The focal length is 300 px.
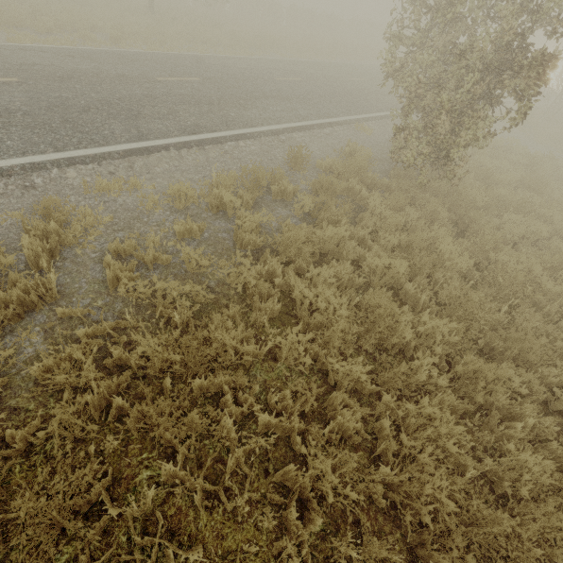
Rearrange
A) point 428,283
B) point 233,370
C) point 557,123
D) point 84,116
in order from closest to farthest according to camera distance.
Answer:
point 233,370
point 428,283
point 84,116
point 557,123

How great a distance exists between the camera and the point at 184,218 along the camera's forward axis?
5.12 metres

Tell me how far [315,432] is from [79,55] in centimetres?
1248

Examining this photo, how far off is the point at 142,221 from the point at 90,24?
1403 cm

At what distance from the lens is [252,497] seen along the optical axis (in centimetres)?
282

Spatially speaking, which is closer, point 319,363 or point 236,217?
point 319,363

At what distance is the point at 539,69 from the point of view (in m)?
5.02

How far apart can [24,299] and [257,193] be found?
382 cm

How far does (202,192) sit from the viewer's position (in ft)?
18.6

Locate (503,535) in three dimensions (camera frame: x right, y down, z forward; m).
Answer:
(1.93, 2.22, 2.75)

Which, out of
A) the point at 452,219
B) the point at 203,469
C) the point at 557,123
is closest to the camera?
the point at 203,469

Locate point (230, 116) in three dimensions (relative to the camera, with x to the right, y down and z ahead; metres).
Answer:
(-1.44, -4.58, 8.24)

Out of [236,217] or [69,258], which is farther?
[236,217]

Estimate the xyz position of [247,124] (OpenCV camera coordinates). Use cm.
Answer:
(-94, -435, 822)

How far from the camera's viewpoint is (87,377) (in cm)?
310

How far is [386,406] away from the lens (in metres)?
3.67

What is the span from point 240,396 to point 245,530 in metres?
1.11

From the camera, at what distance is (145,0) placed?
20.1 metres

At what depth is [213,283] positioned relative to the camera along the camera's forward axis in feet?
14.5

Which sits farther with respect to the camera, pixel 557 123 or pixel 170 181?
pixel 557 123

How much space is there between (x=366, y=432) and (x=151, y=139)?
22.4 feet

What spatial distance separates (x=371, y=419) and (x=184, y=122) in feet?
24.8

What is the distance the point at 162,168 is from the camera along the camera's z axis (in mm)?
6071
